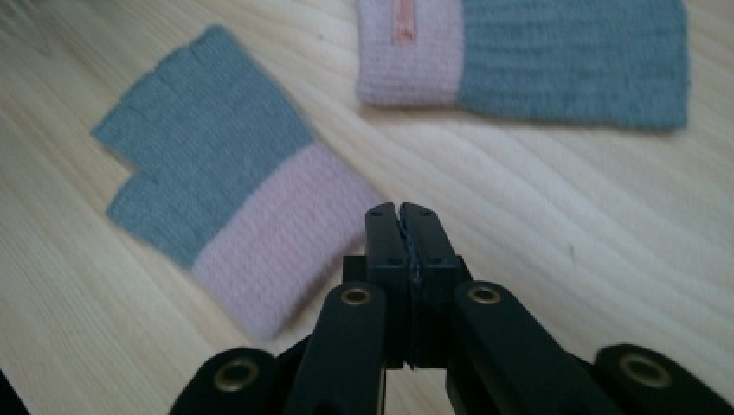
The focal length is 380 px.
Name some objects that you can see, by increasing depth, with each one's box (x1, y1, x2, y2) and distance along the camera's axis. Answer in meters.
1. blue and pink glove: [357, 0, 689, 130], 0.173 m
2. blue and pink glove: [92, 28, 381, 339], 0.178 m

